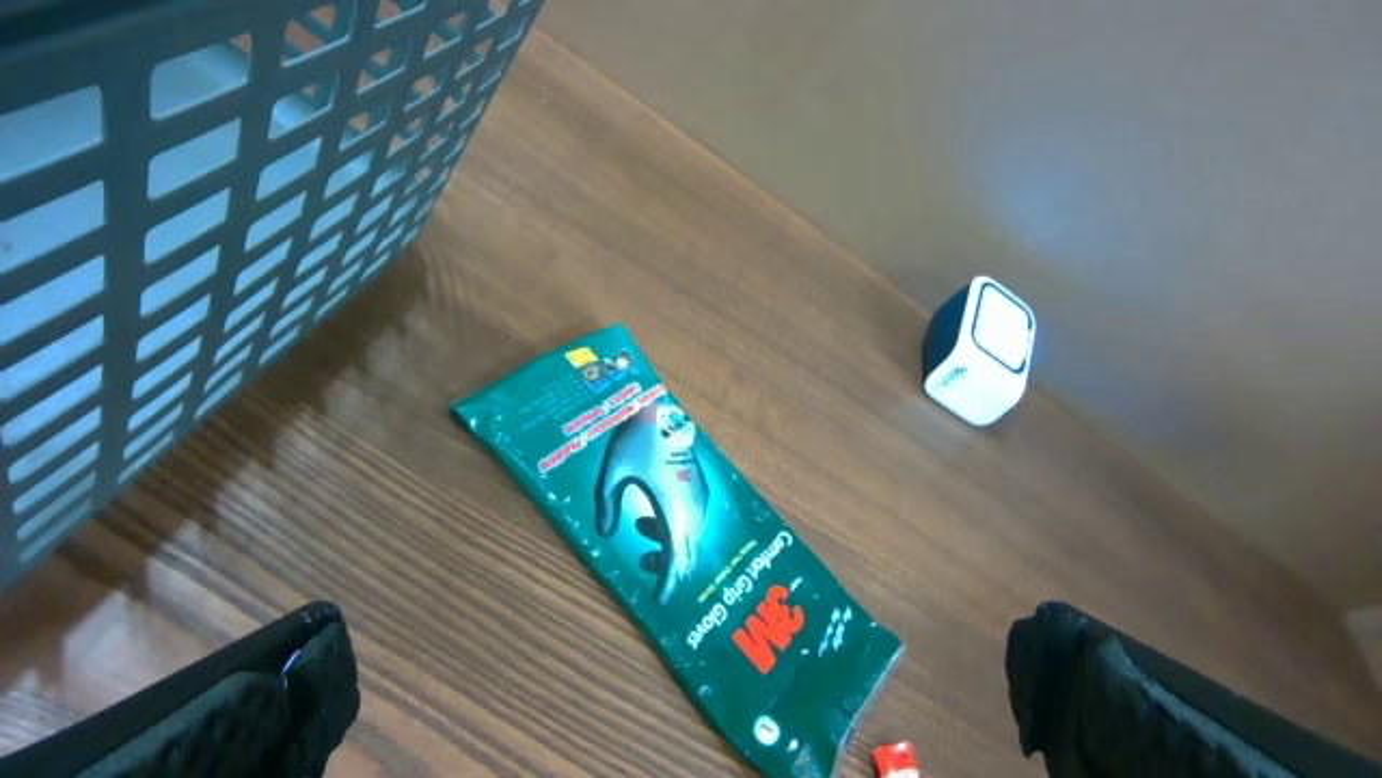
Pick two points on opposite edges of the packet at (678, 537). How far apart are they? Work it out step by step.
Physical size ≈ 29.1 cm
Endpoints: (528, 366), (850, 732)
Size in the image = √((850 − 528)² + (732 − 366)²) = 487 px
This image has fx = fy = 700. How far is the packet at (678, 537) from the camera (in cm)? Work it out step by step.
Distance from the camera = focal length × physical size / size in the image = 700 × 29.1 / 487 = 41.8 cm
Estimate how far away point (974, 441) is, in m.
0.689
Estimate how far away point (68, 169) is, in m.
0.137
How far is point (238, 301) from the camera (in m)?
0.258
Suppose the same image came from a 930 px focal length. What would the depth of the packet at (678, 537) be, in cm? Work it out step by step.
Distance from the camera = focal length × physical size / size in the image = 930 × 29.1 / 487 = 55.6 cm
